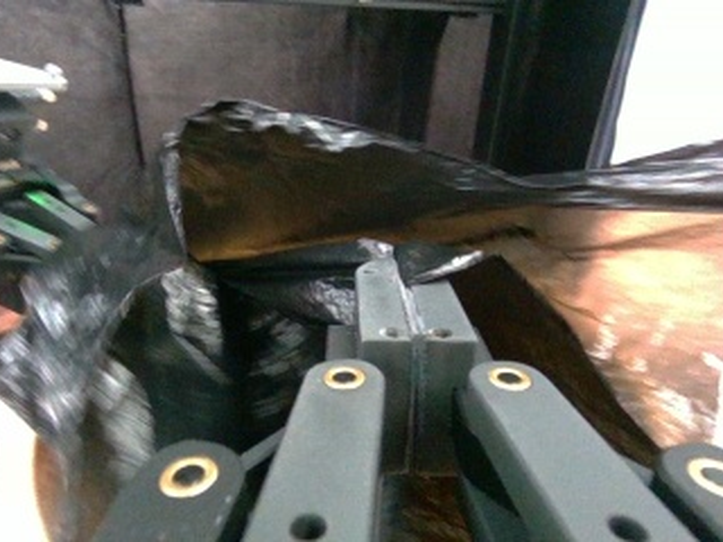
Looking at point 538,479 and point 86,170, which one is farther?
point 86,170

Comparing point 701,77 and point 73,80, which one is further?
point 701,77

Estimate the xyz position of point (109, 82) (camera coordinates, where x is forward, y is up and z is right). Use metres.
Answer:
(1.031, 0.402, -0.537)

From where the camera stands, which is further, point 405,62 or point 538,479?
point 405,62

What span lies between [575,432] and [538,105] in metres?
1.522

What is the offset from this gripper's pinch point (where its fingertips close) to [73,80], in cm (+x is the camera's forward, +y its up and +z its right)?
(87.8, 39.8, -59.8)

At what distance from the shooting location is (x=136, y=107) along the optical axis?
42.53 inches

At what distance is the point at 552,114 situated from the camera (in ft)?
4.562

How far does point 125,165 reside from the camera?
3.636 ft

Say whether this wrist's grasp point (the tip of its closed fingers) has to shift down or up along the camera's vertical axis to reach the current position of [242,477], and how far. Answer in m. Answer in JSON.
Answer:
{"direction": "down", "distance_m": 0.017}

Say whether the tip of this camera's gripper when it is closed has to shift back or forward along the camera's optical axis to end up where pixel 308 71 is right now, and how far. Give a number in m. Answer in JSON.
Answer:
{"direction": "forward", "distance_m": 1.105}

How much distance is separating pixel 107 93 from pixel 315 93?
48.4cm

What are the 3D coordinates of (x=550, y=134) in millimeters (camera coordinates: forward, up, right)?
(1413, 392, 540)

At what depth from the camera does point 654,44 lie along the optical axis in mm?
1448

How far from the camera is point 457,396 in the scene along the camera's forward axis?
78mm

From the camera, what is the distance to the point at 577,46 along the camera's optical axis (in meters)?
1.299

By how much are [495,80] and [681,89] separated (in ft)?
1.784

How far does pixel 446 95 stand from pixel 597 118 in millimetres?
442

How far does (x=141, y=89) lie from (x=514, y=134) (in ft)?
3.426

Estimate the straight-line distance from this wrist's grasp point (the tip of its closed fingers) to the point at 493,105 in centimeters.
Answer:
150.1

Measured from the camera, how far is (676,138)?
1499 millimetres

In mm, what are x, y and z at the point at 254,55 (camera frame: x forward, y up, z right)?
(1141, 505, -251)

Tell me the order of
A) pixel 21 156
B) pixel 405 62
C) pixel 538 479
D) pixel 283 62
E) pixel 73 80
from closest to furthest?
pixel 538 479 → pixel 21 156 → pixel 73 80 → pixel 283 62 → pixel 405 62

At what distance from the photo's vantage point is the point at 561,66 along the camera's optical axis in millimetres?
1342

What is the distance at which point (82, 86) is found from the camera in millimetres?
1005

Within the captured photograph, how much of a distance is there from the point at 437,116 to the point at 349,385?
5.112 ft

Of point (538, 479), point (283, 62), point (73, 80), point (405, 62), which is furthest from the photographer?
point (405, 62)
